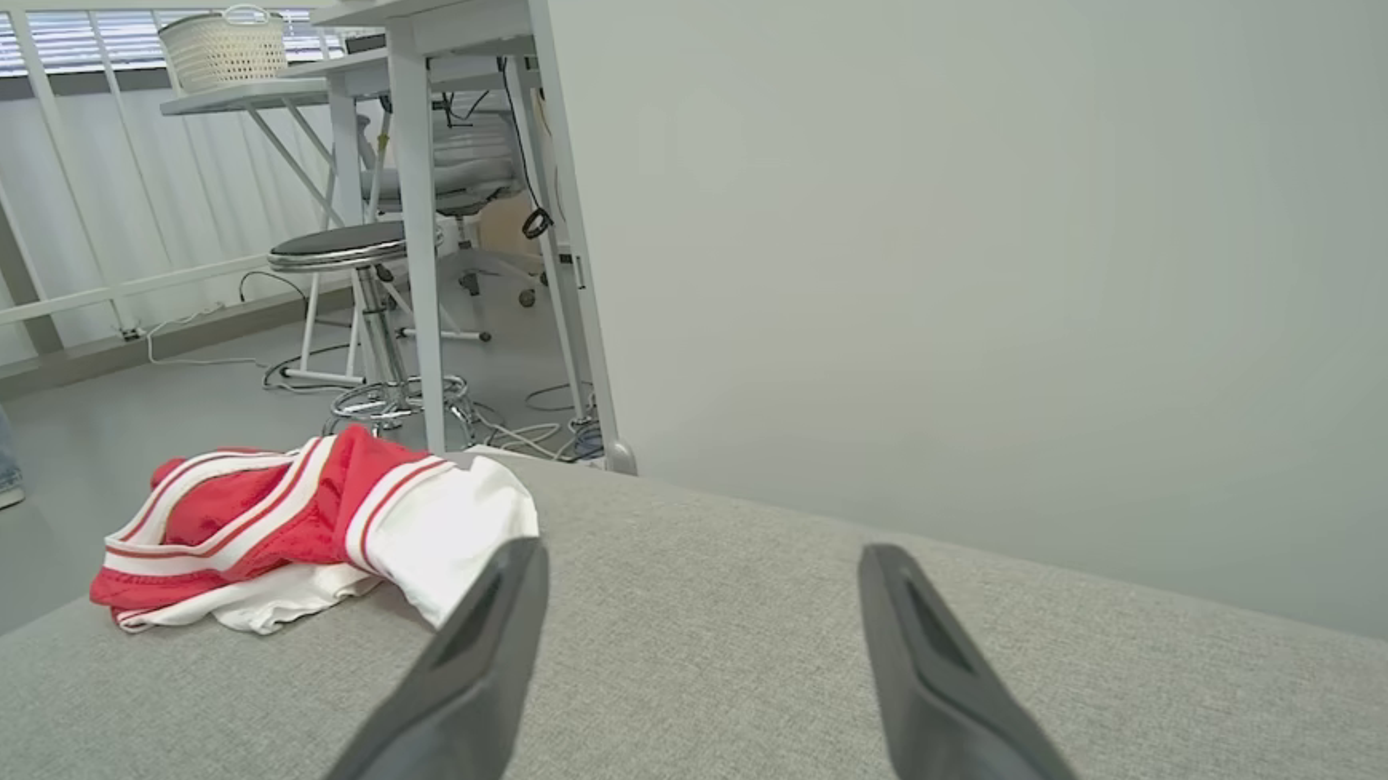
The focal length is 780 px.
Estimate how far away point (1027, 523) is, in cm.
61.3
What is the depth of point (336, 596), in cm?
41.2
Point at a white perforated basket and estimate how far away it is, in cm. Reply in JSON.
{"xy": [219, 43], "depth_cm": 163.7}
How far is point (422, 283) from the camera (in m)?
1.232
